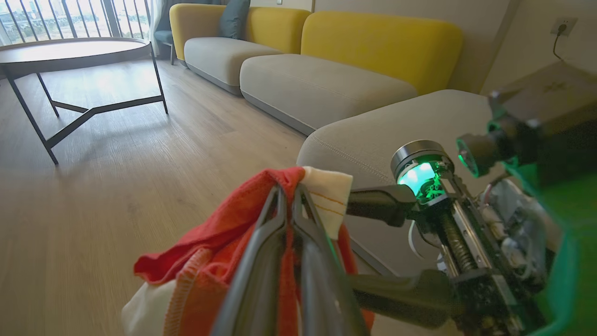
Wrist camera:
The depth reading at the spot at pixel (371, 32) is 146 cm.
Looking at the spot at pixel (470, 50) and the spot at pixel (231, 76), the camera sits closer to the spot at pixel (470, 50).
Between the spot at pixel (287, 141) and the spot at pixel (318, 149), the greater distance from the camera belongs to the spot at pixel (287, 141).
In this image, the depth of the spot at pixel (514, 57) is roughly 135 cm.
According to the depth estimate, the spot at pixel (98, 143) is 121 cm from the camera.
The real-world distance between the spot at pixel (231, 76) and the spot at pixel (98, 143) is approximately 101 cm.
